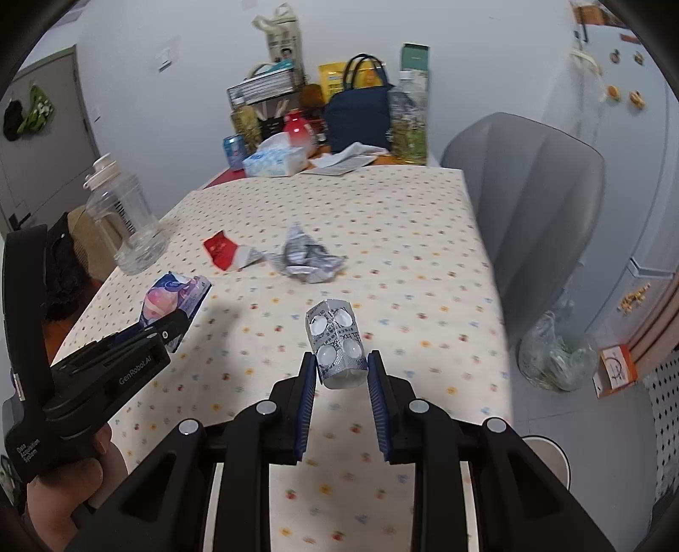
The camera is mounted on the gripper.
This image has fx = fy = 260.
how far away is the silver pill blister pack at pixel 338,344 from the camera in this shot 126 millimetres
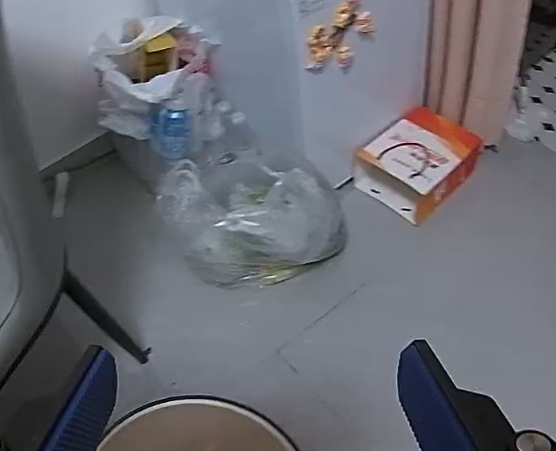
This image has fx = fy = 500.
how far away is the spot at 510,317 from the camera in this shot 945 millimetres
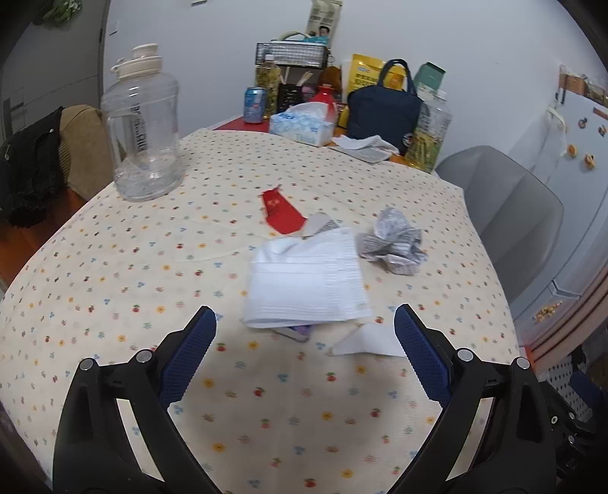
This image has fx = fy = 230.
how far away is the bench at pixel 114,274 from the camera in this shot 183 millimetres
